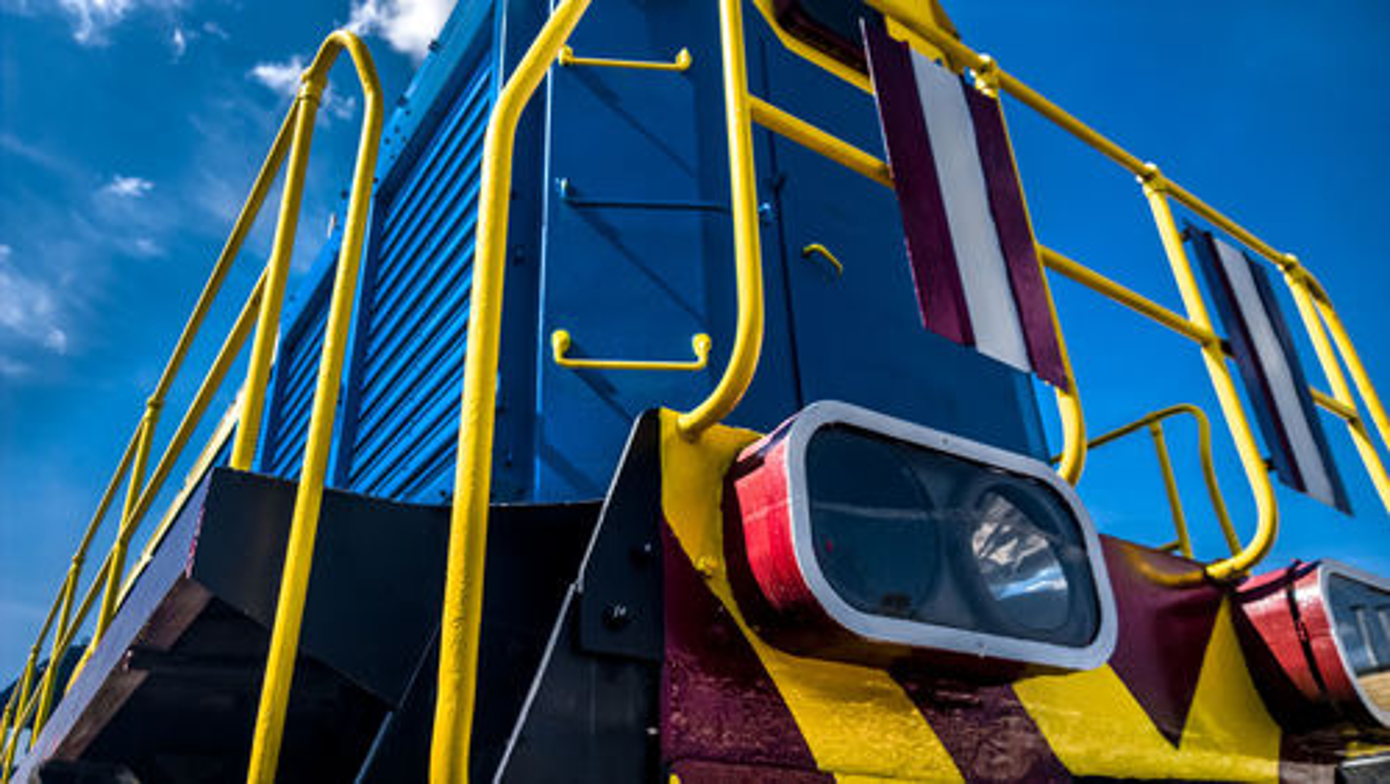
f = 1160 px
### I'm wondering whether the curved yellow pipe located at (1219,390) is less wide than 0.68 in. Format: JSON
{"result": false}

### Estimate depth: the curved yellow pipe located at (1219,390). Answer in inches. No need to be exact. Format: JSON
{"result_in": 94}

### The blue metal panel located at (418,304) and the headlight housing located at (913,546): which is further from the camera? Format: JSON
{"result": "blue metal panel"}

